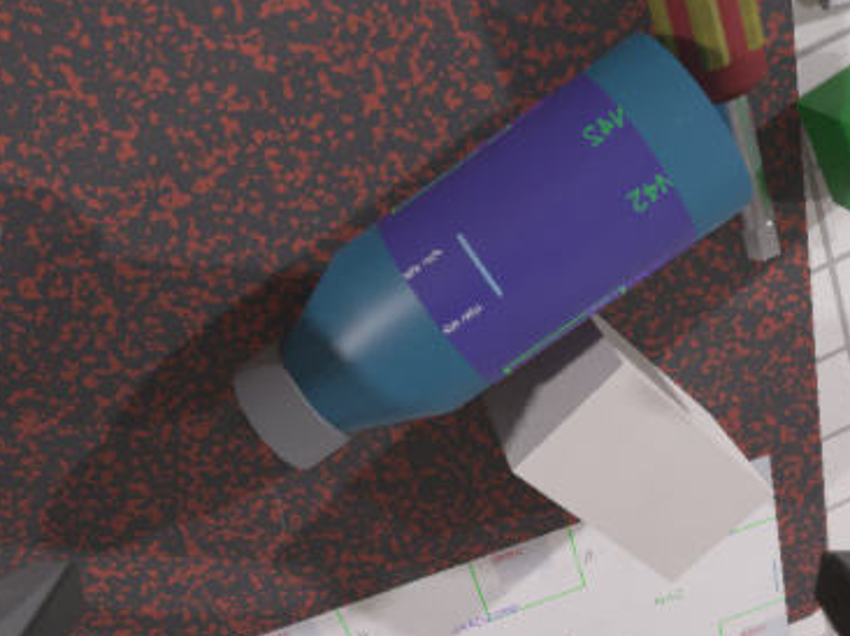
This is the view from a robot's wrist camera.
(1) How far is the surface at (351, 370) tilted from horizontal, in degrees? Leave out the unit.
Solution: 32
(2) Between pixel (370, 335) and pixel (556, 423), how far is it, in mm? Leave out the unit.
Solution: 54
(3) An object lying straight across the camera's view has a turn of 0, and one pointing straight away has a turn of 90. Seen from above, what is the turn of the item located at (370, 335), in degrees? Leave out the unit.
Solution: 36
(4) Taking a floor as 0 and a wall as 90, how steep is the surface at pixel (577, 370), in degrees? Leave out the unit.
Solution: 90
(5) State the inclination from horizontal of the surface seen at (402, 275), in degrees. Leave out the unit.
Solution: 48
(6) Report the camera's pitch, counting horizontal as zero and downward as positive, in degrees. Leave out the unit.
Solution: 62
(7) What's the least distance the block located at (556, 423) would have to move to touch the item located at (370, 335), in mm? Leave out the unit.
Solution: 10
